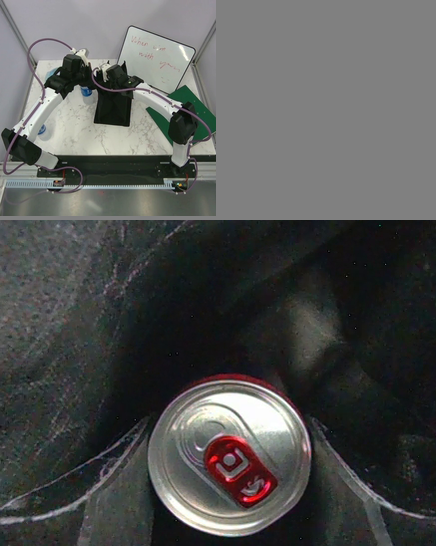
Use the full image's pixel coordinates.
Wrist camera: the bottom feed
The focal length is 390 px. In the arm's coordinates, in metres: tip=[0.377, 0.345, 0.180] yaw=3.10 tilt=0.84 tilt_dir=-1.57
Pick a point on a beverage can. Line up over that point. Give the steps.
Beverage can: at (230, 467)
Where the gripper would land: (232, 427)
Offset right in the picture ≈ 0.001 m
Offset up in the picture ≈ -0.008 m
Picture right, in the arm's axes = (cos(yaw), sin(yaw)) = (cos(3.10), sin(3.10)) = (-0.999, 0.042)
Picture up, in the arm's axes = (-sin(yaw), cos(yaw)) = (-0.042, -0.999)
Move = offset right · picture right + offset up · picture up = 0.001 · (-0.999, 0.042) + (-0.008) · (-0.042, -0.999) = (-0.001, 0.008) m
New position = tip + move = (0.377, 0.345) + (-0.001, 0.008) = (0.376, 0.353) m
Length of the move = √((-0.001)² + 0.008²) = 0.008 m
Already lined up (within 0.02 m)? 0.008 < 0.02, so yes
